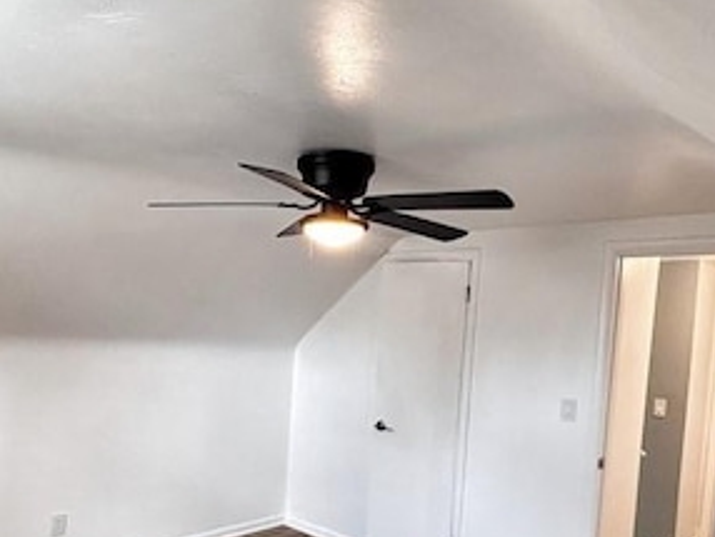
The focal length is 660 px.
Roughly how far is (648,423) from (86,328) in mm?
3500

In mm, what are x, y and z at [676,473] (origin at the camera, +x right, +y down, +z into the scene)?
(2188, 1434, 4419)

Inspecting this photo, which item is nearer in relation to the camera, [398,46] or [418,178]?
[398,46]

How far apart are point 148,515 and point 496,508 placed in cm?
219

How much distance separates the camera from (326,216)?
7.83 ft

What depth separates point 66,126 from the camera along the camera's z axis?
216 cm

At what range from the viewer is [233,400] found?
4.55 m

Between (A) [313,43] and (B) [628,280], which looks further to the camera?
(B) [628,280]

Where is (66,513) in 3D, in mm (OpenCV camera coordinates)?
(-1710, 1446, 3619)

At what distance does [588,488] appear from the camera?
128 inches

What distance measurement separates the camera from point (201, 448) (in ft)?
14.1

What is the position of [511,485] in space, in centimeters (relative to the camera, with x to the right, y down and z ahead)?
(86, 123, 356)

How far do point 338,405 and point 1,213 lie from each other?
2.61 metres

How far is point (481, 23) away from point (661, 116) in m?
0.70

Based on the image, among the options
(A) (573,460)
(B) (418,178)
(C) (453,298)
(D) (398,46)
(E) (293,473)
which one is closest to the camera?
(D) (398,46)

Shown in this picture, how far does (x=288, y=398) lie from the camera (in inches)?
194

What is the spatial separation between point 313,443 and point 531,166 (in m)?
2.96

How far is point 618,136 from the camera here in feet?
6.77

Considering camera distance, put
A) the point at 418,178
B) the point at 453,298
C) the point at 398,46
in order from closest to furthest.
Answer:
the point at 398,46 < the point at 418,178 < the point at 453,298

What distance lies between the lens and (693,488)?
185 inches

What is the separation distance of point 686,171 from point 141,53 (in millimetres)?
1803

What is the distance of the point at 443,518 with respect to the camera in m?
3.81

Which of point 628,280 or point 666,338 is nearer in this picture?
point 628,280
